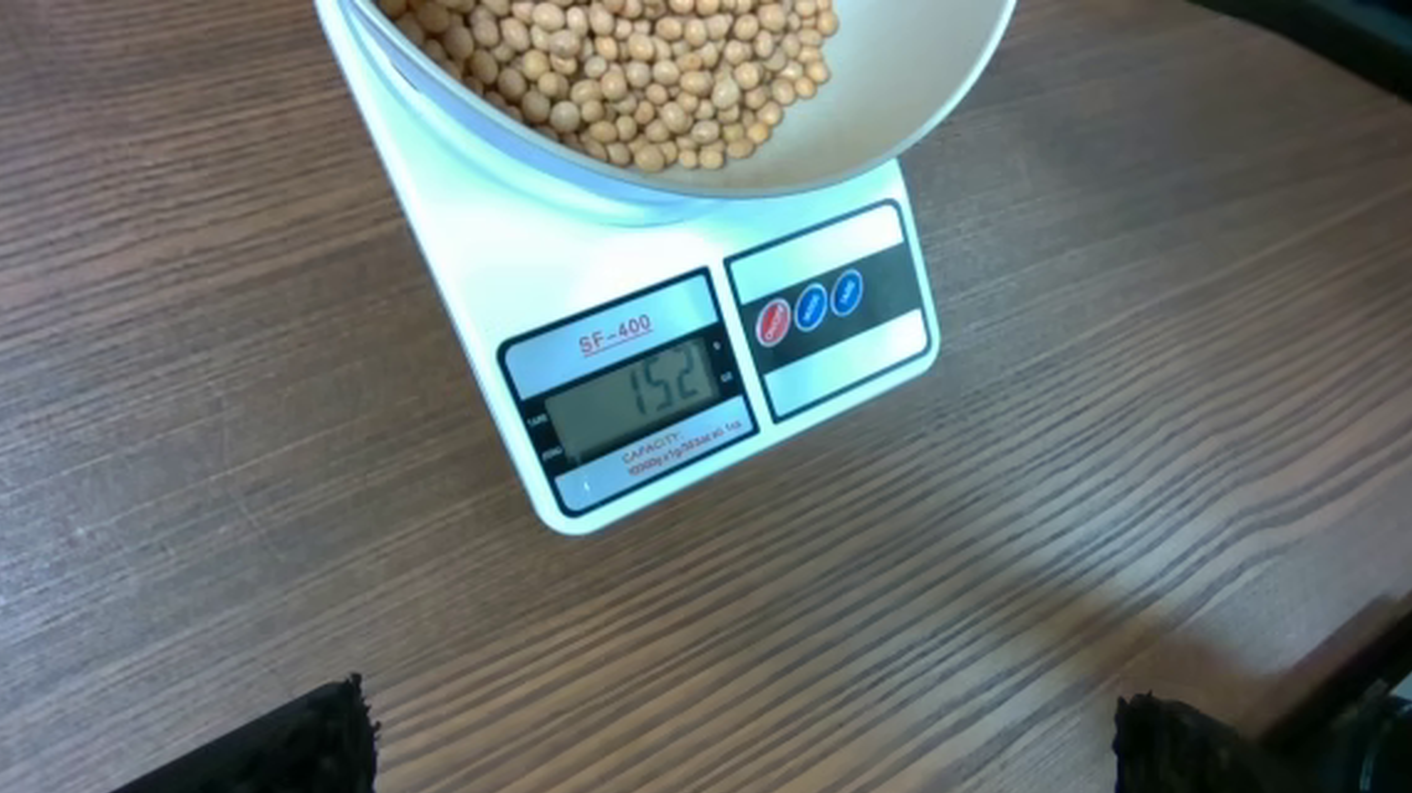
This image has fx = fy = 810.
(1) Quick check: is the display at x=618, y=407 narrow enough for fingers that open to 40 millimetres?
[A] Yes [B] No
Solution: A
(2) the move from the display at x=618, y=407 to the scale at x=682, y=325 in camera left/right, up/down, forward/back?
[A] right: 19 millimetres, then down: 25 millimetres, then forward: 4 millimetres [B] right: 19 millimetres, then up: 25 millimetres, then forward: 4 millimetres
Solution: B
